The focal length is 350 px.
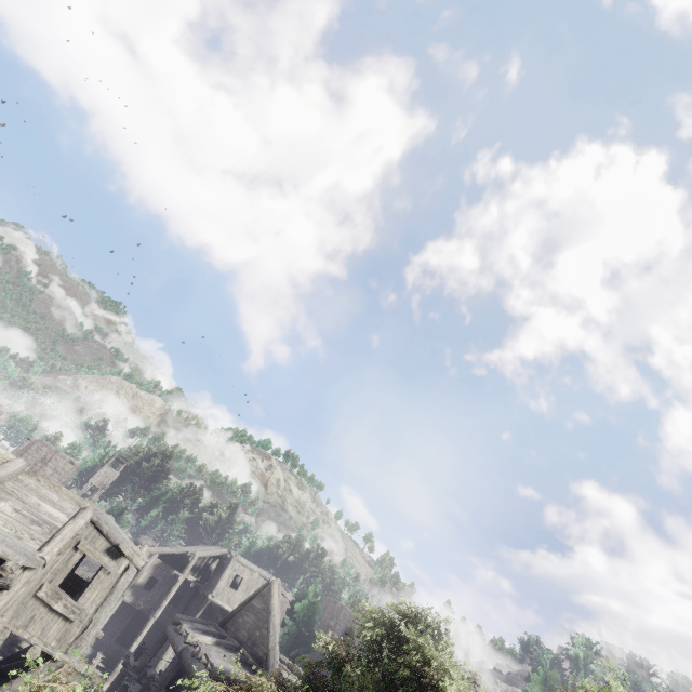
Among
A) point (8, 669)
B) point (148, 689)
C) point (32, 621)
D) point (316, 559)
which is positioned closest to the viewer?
point (32, 621)

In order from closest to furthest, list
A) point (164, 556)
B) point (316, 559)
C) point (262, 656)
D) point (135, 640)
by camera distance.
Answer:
point (262, 656)
point (135, 640)
point (164, 556)
point (316, 559)

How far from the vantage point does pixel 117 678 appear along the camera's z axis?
19.0 metres

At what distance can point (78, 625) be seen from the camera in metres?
9.98

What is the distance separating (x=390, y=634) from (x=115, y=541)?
899 centimetres

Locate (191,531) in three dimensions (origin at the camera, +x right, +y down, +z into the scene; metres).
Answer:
(-29.78, 35.84, 66.88)

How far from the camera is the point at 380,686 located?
28.6 ft

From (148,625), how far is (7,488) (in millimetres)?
22723

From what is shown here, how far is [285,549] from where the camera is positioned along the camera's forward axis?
7725 centimetres

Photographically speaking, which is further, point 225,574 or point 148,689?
point 225,574

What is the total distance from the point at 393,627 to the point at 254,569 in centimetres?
2194

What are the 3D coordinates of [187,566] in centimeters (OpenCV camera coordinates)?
(-1259, 1749, 2750)

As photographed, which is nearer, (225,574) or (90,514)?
(90,514)

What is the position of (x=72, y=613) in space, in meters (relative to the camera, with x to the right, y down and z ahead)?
(-7.85, 7.70, 9.95)

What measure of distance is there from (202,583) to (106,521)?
22903 millimetres

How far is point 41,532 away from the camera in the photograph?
30.1 ft

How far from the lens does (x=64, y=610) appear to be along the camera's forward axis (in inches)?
390

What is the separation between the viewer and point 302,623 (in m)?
30.7

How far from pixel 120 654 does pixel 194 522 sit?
42025 mm

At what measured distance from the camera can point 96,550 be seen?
35.1 ft

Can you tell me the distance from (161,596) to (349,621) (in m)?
26.1

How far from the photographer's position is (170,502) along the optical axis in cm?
7925

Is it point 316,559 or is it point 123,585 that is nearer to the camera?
point 123,585
